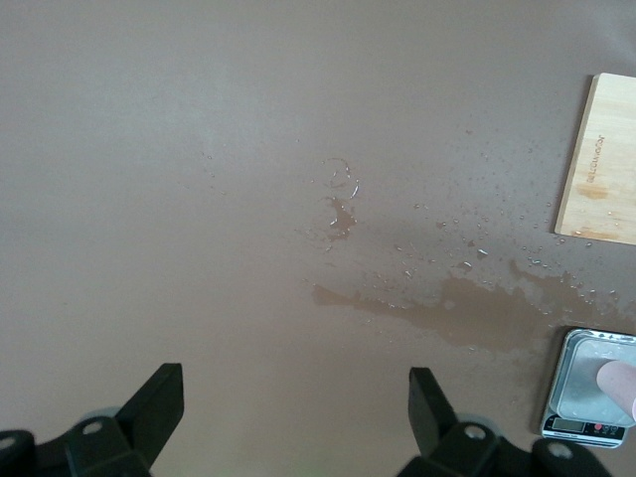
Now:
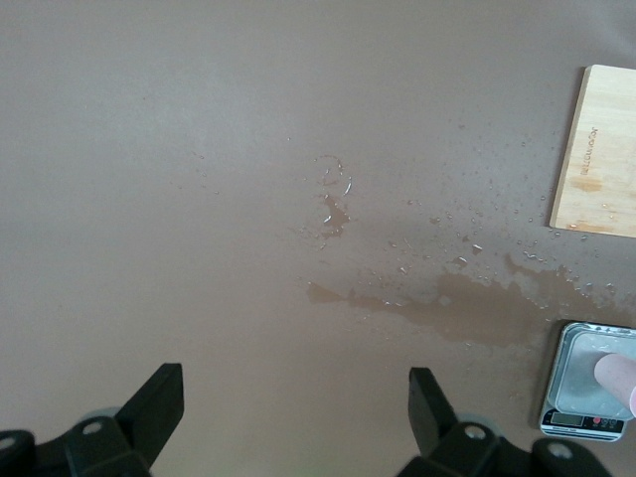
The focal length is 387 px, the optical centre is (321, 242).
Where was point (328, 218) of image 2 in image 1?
[334, 220]
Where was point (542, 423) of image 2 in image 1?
[543, 429]
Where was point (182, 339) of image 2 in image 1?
[186, 338]
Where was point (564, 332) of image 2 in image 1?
[567, 338]
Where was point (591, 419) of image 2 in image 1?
[593, 426]
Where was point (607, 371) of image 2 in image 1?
[610, 378]
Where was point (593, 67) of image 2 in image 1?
[601, 75]
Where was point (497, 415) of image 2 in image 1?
[498, 420]
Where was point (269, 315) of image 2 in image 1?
[274, 316]
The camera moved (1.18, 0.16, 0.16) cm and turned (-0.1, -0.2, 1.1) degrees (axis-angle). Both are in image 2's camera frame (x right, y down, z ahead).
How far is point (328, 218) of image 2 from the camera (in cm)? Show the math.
Match in image 1: (334, 220)
Lens distortion: small
Without the rotation = (334, 220) rotated by (0.1, 0.2, -1.1) degrees = (335, 219)
Parallax in x = 335 - 328 = 7 px, too small to triangulate
Depth by eye ≈ 59.8 cm
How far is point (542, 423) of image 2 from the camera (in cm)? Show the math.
Match in image 1: (543, 429)
Lens distortion: small
Without the rotation = (543, 429) rotated by (0.1, 0.2, -1.1) degrees = (548, 424)
Parallax in x = 548 - 542 = 6 px, too small to triangulate
Depth by eye ≈ 64.5 cm
